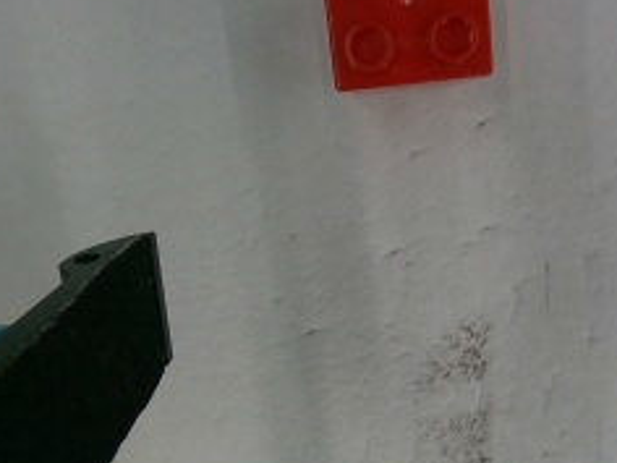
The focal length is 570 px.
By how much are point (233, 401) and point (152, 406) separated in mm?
25

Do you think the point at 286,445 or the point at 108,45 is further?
the point at 286,445

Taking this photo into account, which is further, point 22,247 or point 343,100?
point 22,247

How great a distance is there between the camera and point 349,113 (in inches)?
6.03

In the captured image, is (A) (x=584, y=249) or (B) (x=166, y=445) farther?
(B) (x=166, y=445)

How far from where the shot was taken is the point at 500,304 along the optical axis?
160 mm

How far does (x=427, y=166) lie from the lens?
15.4 centimetres

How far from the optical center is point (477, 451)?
0.559 ft

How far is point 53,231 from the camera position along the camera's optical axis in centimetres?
17.0

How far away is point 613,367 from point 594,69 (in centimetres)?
8.7

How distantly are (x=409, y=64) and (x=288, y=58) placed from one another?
1.94 inches

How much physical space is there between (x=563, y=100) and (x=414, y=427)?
0.344ft

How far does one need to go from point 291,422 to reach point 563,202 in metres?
0.104

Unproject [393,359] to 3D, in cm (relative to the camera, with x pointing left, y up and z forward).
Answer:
(-2.6, -3.8, 16.7)

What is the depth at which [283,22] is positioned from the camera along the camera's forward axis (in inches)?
5.91

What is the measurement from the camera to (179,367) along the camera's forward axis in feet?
0.576

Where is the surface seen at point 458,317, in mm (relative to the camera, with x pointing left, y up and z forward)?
(-44, -25, 162)

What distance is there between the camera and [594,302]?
0.513 ft

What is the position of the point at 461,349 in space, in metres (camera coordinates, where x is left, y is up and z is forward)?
(-0.045, -0.035, 0.164)

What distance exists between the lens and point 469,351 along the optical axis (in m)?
0.164

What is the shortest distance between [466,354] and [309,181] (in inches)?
2.70
